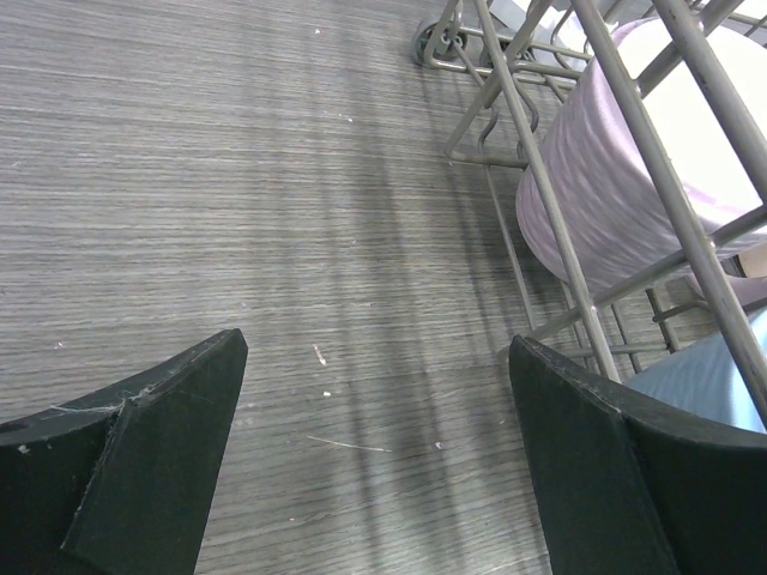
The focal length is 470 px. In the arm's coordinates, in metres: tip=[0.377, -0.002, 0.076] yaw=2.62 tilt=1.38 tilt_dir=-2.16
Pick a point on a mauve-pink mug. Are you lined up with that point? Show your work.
Mauve-pink mug: at (611, 204)
Going straight down, the gripper lands at: (330, 395)
Error right in the image ≈ 0.084 m
Error up in the image ≈ 0.057 m
Image right, in the arm's axes = (cos(yaw), sin(yaw)) = (cos(2.62), sin(2.62)) = (-0.867, 0.498)
Image up, in the arm's axes = (-sin(yaw), cos(yaw)) = (-0.498, -0.867)
Move = error right · image right + error up · image up = 0.084 · (-0.867, 0.498) + 0.057 · (-0.498, -0.867) = (-0.101, -0.008) m
Target = tip + move = (0.377, -0.002) + (-0.101, -0.008) = (0.276, -0.010) m
Length of the move = √((-0.101)² + (-0.008)²) = 0.101 m
Lined up (within 0.02 m)? 0.101 ≥ 0.02, so no
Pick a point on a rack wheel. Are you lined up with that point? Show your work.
Rack wheel: at (428, 44)
Going straight down, the gripper lands at: (330, 395)
Error right in the image ≈ 0.043 m
Error up in the image ≈ 0.221 m
Image right, in the arm's axes = (cos(yaw), sin(yaw)) = (cos(2.62), sin(2.62)) = (-0.867, 0.498)
Image up, in the arm's axes = (-sin(yaw), cos(yaw)) = (-0.498, -0.867)
Move = error right · image right + error up · image up = 0.043 · (-0.867, 0.498) + 0.221 · (-0.498, -0.867) = (-0.147, -0.170) m
Target = tip + move = (0.377, -0.002) + (-0.147, -0.170) = (0.230, -0.172) m
Length of the move = √((-0.147)² + (-0.170)²) = 0.225 m
Lined up (within 0.02 m)? 0.225 ≥ 0.02, so no
